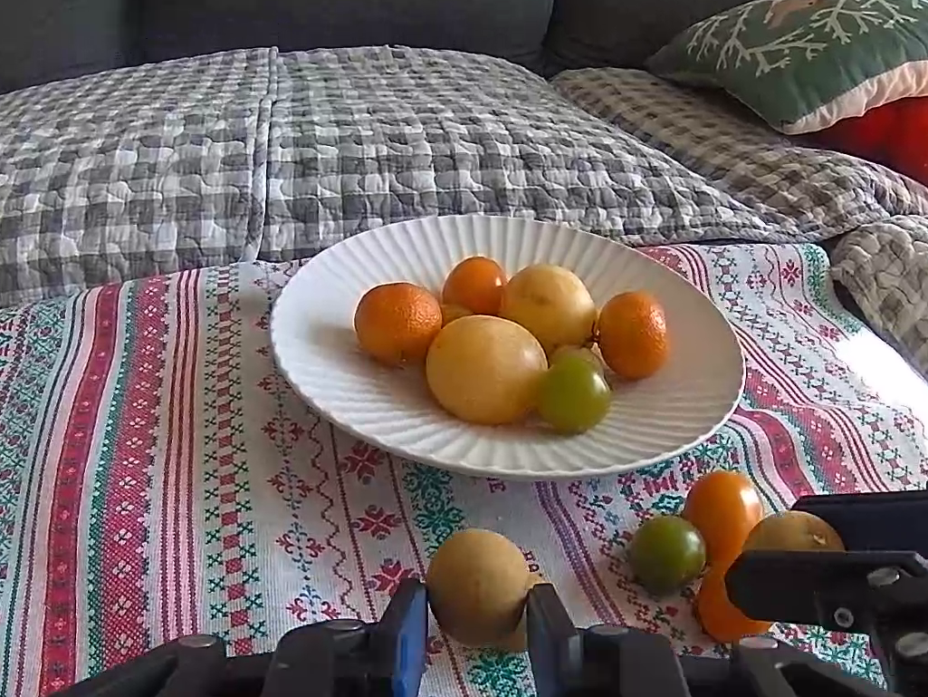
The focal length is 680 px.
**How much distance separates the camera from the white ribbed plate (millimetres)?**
272 millimetres.

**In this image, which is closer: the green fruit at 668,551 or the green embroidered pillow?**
The green fruit.

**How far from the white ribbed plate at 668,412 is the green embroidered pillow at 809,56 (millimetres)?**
465 millimetres.

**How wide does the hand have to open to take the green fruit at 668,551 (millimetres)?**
27 millimetres.

